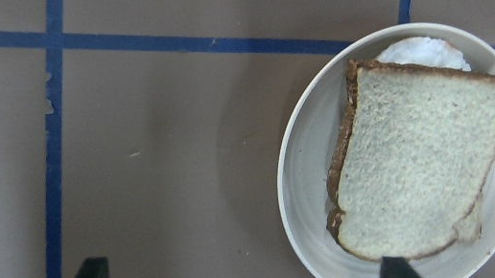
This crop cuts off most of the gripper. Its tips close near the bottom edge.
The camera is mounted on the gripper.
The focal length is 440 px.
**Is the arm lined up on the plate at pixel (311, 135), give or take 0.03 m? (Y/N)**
N

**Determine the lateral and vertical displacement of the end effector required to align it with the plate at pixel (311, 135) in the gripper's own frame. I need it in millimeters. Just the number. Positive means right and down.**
[60, -21]

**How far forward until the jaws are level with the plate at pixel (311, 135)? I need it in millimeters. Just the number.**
156

